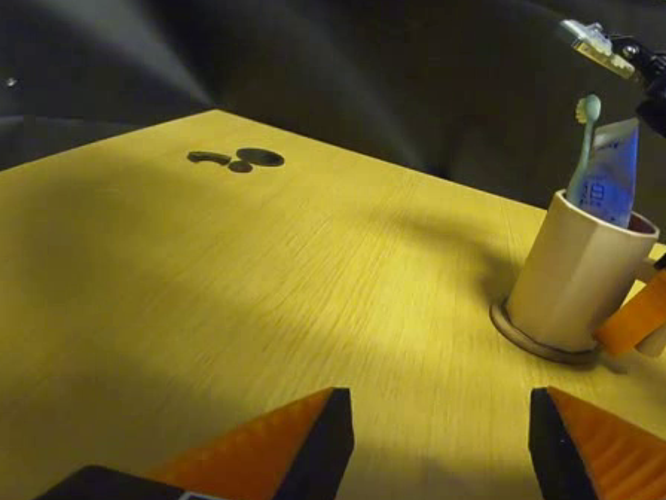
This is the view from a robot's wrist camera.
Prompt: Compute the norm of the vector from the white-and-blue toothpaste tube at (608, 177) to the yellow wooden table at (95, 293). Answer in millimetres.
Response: 311

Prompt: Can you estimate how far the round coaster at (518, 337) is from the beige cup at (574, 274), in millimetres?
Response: 60

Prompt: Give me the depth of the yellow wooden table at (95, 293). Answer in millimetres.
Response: 247

